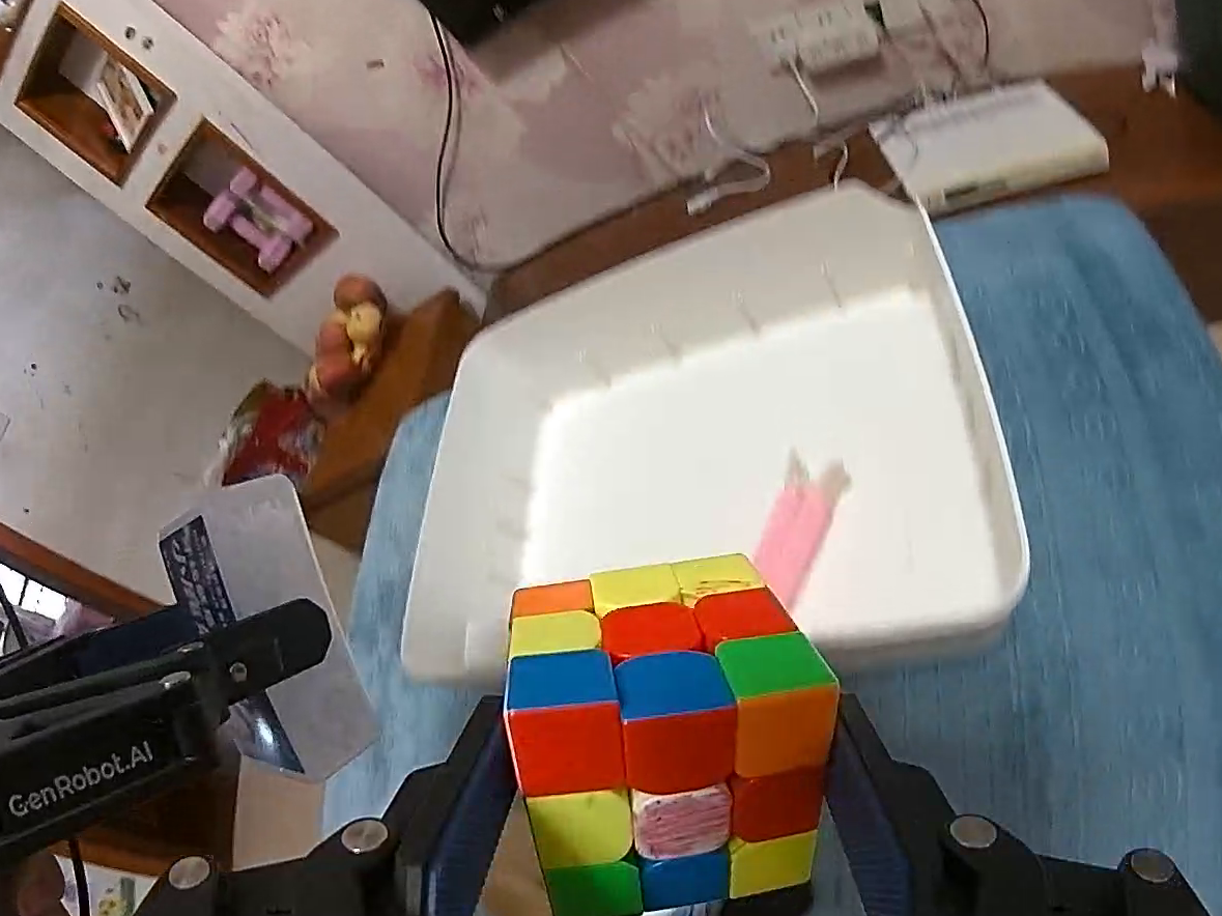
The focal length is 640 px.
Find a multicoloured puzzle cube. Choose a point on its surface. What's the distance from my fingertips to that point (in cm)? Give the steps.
Where the fingertips would meet: pixel (677, 718), depth ≈ 12.9 cm
Multicoloured puzzle cube: pixel (670, 706), depth ≈ 9.8 cm
Ahead = object depth - fingertip depth = 9.8 - 12.9 = -3.1 cm
Right of the fingertips ≈ -0.1 cm
Down from the fingertips ≈ -1.1 cm
Distance = √(ahead² + right² + down²) = √((-3.1)² + (-0.1)² + (-1.1)²) = 3.3 cm
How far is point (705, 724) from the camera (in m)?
0.10
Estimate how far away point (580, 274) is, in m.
1.09
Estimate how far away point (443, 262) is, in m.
1.11
